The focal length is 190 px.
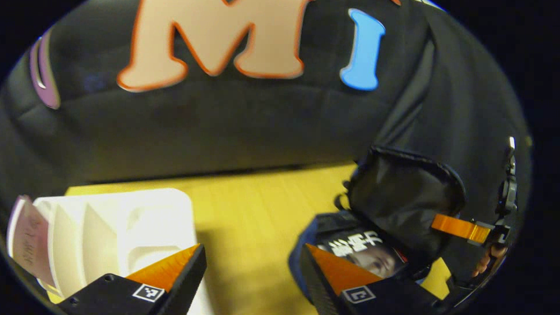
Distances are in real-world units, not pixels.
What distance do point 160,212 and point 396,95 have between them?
0.73m

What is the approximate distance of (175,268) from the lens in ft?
0.27

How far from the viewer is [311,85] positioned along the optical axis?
1.296ft

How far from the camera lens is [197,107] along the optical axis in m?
0.33

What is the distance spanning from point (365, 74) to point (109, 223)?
2.246 ft

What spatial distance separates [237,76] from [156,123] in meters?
0.20

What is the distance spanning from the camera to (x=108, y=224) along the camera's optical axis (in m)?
0.20

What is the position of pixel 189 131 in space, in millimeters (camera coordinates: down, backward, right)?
(-67, -365, -194)

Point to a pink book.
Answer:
(27, 238)

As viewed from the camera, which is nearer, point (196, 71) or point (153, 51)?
point (153, 51)

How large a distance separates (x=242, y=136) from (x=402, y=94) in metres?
0.58

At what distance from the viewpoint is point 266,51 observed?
0.968 feet

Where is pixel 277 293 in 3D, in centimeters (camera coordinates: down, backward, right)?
(29.5, -26.6, 0.6)

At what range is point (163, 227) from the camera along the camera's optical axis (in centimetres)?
18.6

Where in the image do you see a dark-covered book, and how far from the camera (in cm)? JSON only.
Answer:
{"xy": [368, 255], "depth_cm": 28.3}

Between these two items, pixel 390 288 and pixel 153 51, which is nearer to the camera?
pixel 390 288

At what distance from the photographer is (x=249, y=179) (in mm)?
542

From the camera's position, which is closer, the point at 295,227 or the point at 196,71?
the point at 196,71

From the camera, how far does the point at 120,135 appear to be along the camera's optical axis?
298 mm

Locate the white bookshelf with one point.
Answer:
(117, 233)
